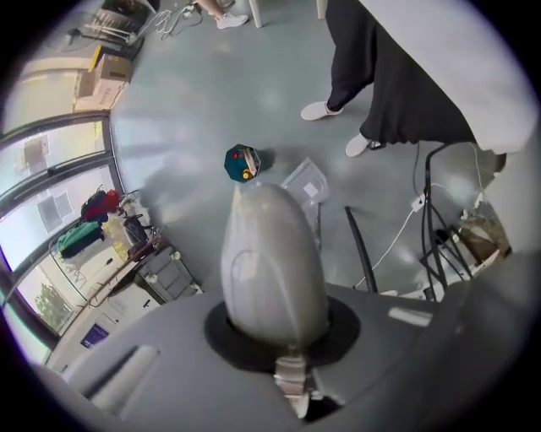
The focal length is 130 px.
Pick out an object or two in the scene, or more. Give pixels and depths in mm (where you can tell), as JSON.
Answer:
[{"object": "dustpan", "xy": [303, 182]}, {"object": "black handle", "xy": [360, 247], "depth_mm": 650}, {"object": "trash can", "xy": [242, 162], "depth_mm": 806}]

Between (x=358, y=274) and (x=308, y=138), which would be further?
(x=358, y=274)

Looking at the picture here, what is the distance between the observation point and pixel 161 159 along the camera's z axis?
1054 mm

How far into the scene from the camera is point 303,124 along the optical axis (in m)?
0.747

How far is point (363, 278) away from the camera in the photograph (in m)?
1.302

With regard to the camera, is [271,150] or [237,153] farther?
[271,150]

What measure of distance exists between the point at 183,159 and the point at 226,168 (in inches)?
27.79

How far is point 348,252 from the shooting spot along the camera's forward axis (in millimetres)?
1155

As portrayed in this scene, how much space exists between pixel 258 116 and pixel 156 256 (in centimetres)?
215.7

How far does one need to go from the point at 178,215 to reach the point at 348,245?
1917 mm

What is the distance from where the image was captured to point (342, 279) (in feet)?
4.455

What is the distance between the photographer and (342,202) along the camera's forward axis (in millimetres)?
942

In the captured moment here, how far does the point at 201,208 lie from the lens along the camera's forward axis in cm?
123.5

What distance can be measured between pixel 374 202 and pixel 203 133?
153.0 centimetres

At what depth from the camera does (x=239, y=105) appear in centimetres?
74.8

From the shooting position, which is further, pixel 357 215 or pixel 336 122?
pixel 357 215

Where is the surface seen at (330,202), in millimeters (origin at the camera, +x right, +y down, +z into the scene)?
(473, -95, 966)

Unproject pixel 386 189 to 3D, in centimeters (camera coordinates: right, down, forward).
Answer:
(92.5, -20.5, 81.4)
